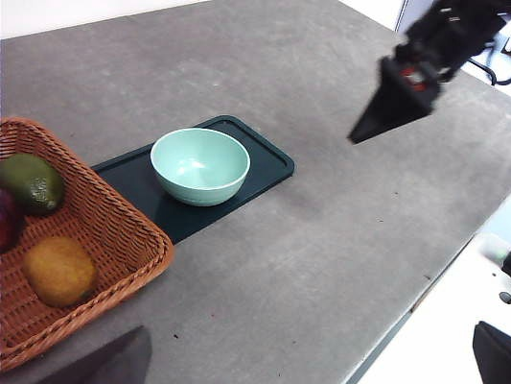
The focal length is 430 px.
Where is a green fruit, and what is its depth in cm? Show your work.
Location: (31, 183)
Edge pixels: (8, 157), (56, 207)
Size in pixels = sqrt((56 - 8)**2 + (207 - 157)**2) = 69 px
Actual size ~ 7.4 cm
Depth = focal length * actual size / size in pixels = 430 * 7.4 / 69 = 46.1 cm
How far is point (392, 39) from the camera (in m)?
1.073
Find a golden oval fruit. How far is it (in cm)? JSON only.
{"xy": [60, 272], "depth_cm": 40.8}
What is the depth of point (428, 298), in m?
0.550
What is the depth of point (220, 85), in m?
0.781
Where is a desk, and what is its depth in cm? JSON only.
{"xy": [316, 260], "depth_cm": 55.2}
